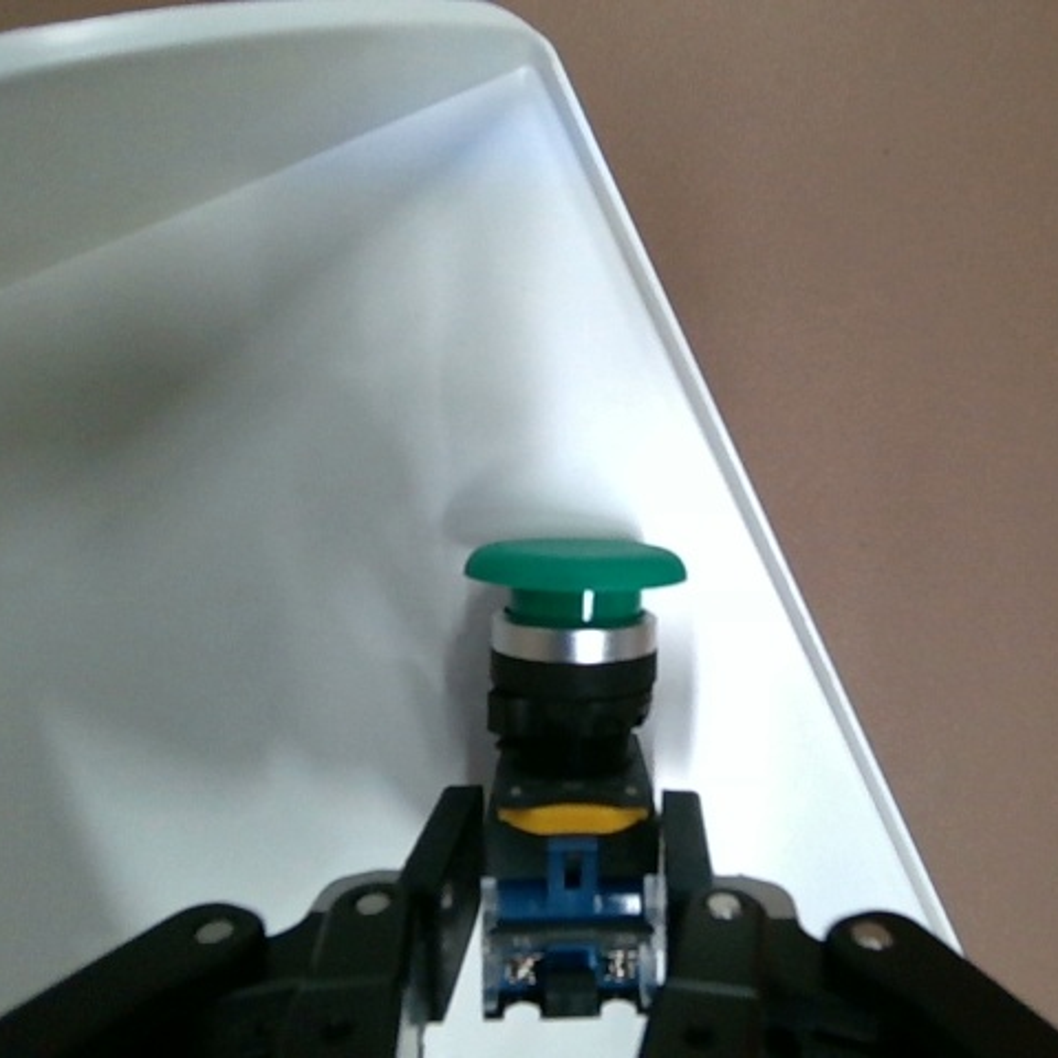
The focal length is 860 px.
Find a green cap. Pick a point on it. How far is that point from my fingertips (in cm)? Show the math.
Where the fingertips would meet: at (577, 843), depth ≈ 16.4 cm
Green cap: at (571, 583), depth ≈ 13.7 cm
Ahead = object depth - fingertip depth = 13.7 - 16.4 = -2.7 cm
Right of the fingertips ≈ 0.1 cm
Down from the fingertips ≈ -5.2 cm
Total distance = sqrt(ahead^2 + right^2 + down^2) = sqrt((-2.7)^2 + 0.1^2 + (-5.2)^2) = 5.9 cm
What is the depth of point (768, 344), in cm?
25.5
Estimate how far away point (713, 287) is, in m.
0.252
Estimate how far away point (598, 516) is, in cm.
17.0
